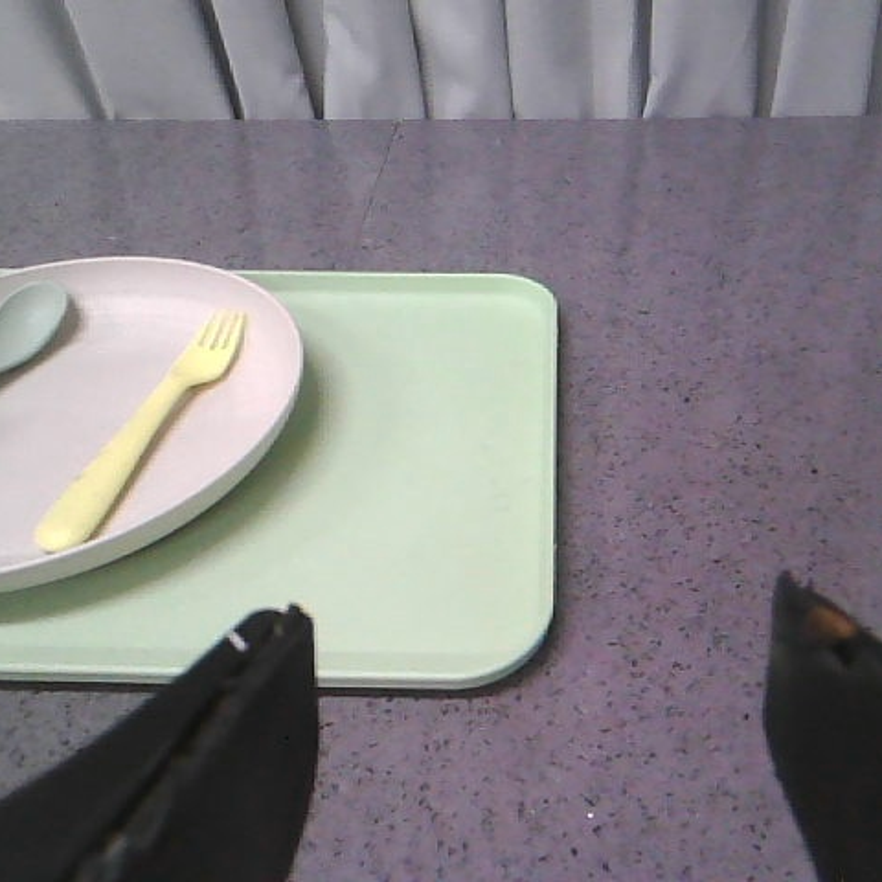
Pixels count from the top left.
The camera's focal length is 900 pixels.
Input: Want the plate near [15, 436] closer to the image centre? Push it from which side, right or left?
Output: left
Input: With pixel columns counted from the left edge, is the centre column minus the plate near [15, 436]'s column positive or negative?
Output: positive
